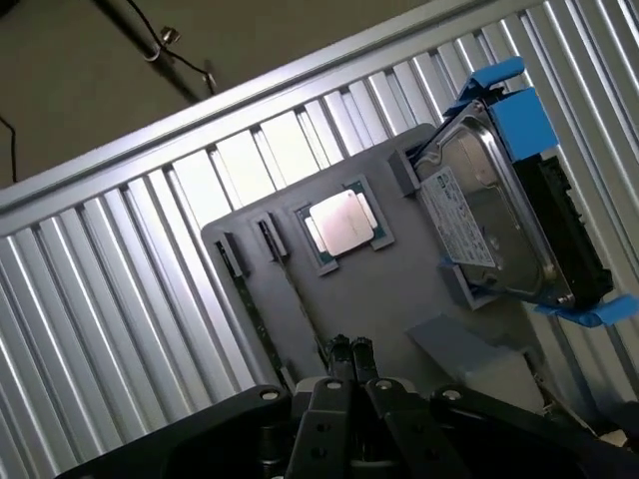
Width across the square silver processor @ (342, 227), please. In centimeters, please. About 4.8 centimeters.
